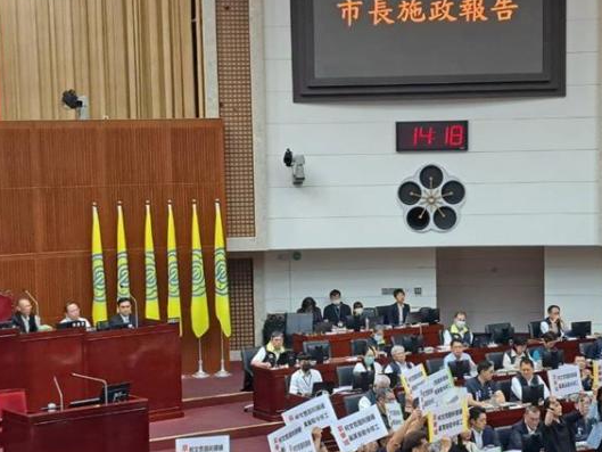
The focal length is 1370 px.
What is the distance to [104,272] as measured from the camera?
1998cm

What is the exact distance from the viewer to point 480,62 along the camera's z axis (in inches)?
855

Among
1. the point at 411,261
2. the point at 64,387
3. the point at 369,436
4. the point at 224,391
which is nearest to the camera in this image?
the point at 369,436

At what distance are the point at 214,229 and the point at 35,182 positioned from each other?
2.95 meters

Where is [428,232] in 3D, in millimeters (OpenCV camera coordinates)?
(2064, 110, 22203)

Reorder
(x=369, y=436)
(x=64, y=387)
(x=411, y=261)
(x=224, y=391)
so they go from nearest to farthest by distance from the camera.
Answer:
(x=369, y=436) < (x=64, y=387) < (x=224, y=391) < (x=411, y=261)

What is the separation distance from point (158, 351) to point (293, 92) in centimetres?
655

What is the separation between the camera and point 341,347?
753 inches

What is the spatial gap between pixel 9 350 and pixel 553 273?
10.6 meters

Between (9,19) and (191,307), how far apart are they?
503 cm

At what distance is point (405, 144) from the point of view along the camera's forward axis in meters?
22.1

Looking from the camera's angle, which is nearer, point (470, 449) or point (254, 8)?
point (470, 449)

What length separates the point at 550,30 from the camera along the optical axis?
70.9ft

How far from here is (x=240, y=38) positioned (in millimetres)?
21658

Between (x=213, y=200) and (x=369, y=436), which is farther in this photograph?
(x=213, y=200)

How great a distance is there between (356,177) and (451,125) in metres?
1.72

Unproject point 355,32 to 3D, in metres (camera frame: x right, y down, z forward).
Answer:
(0.86, -3.03, 21.67)

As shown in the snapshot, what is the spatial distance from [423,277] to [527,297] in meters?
1.96

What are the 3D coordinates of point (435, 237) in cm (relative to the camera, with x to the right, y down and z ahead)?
(218, 18, 2223)

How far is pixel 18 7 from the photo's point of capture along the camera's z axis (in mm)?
20634

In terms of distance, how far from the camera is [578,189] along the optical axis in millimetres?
22074

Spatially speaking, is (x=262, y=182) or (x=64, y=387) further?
(x=262, y=182)

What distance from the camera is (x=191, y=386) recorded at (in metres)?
19.6
